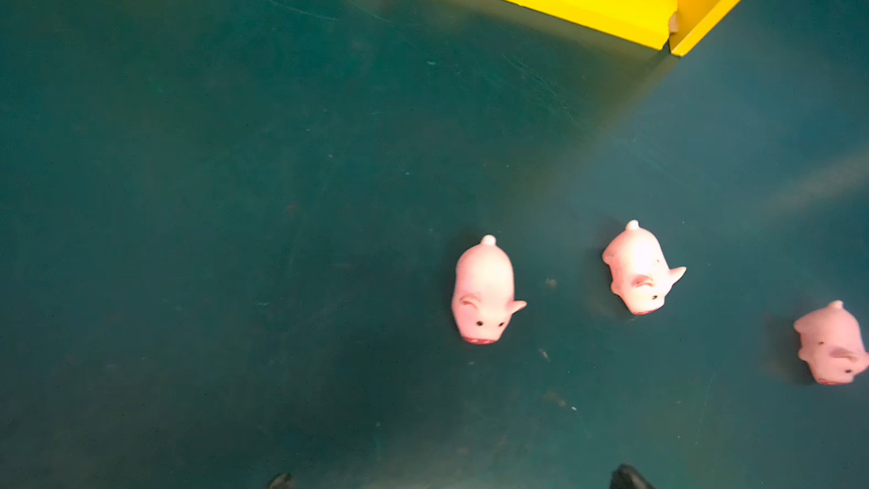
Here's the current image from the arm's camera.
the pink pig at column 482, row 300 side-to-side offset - 1.5 centimeters right
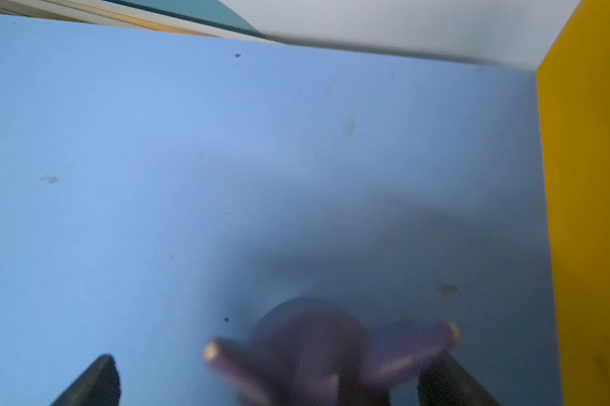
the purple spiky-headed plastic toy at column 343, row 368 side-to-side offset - 1.7 centimeters right
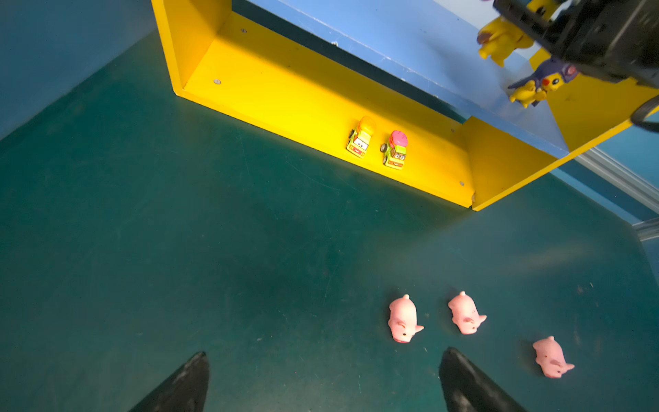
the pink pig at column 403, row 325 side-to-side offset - 8.8 centimeters right
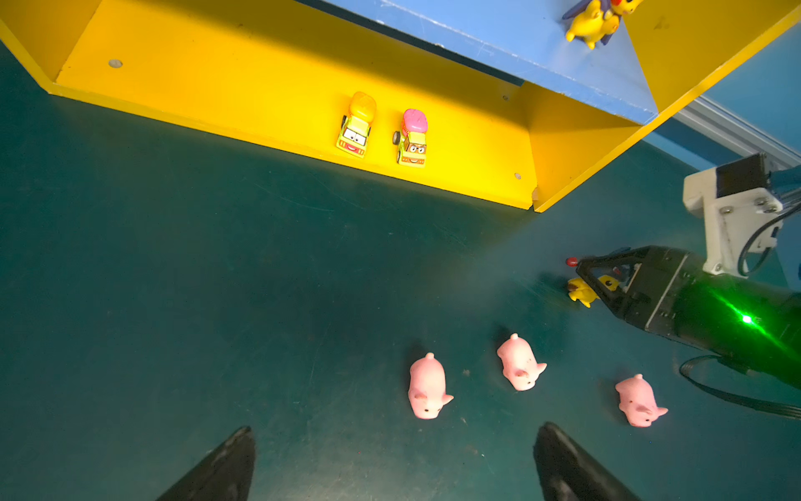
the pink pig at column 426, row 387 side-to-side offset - 2.6 centimeters right
